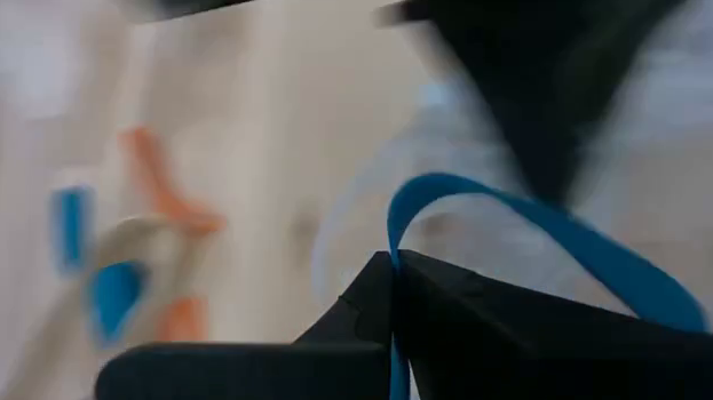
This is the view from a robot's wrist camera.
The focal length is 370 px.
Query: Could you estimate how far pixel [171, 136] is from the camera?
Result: 204 millimetres.
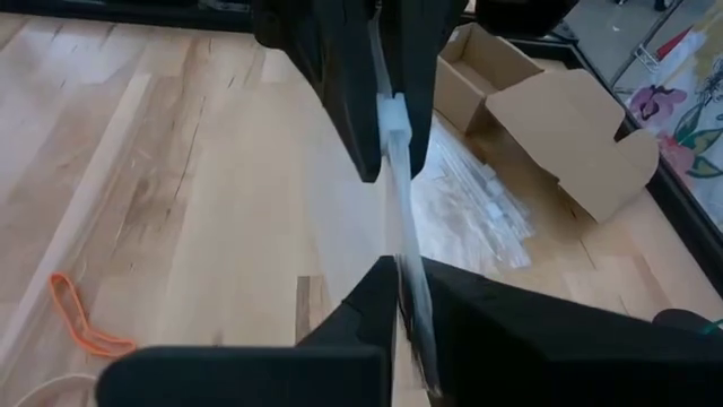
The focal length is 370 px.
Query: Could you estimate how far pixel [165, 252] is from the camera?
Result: 269 millimetres.
